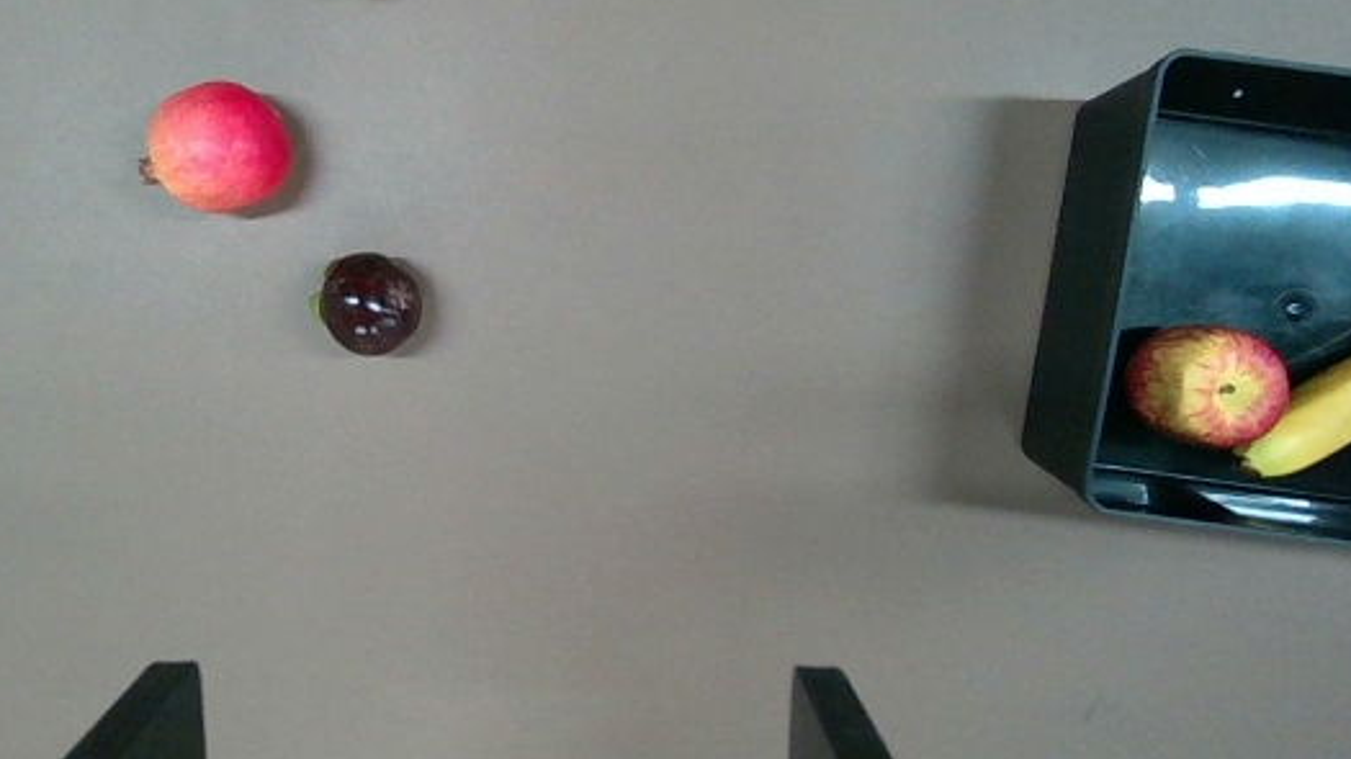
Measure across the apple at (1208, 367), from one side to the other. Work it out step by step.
Physical size ≈ 6.8 cm
Edges: (1208, 325), (1208, 446)
Apparent size = 446 - 325 = 121 px
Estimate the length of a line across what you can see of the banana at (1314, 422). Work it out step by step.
Physical size ≈ 3.9 cm
Edges: (1297, 390), (1332, 453)
Apparent size = √((1332 - 1297)² + (453 - 390)²) = 72 px
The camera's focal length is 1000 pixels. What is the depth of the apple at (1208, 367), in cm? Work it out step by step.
Depth = focal length × physical size / apparent size = 1000 × 6.8 / 121 = 56.2 cm
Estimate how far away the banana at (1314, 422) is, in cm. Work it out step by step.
Depth = focal length × physical size / apparent size = 1000 × 3.9 / 72 = 54.2 cm
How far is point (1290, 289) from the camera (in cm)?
60.4
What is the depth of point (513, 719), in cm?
64.4
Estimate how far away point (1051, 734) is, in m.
0.632
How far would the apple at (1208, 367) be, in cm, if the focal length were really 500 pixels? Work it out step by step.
Depth = focal length × physical size / apparent size = 500 × 6.8 / 121 = 28.1 cm
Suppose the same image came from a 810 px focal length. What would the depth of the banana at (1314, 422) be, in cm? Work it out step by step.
Depth = focal length × physical size / apparent size = 810 × 3.9 / 72 = 43.9 cm
